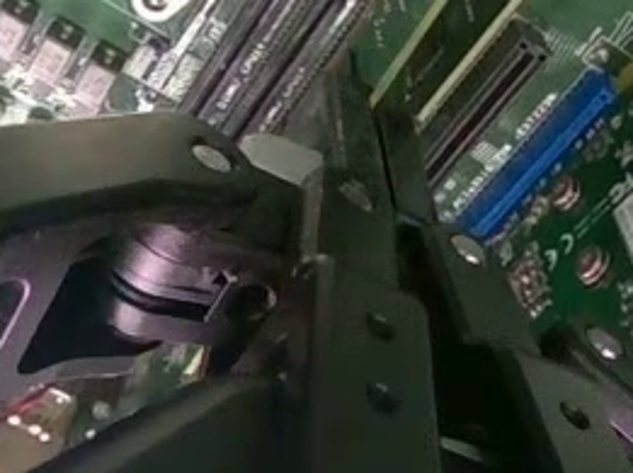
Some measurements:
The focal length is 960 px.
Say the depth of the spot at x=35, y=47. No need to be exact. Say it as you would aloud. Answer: nineteen centimetres
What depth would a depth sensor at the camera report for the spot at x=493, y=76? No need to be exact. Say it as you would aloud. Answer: nineteen centimetres
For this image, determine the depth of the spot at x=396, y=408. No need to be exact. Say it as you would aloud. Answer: nine centimetres
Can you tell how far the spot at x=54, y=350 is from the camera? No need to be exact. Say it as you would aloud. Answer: ten centimetres
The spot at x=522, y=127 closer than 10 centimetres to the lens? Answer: no
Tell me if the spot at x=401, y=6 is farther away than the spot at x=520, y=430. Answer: yes
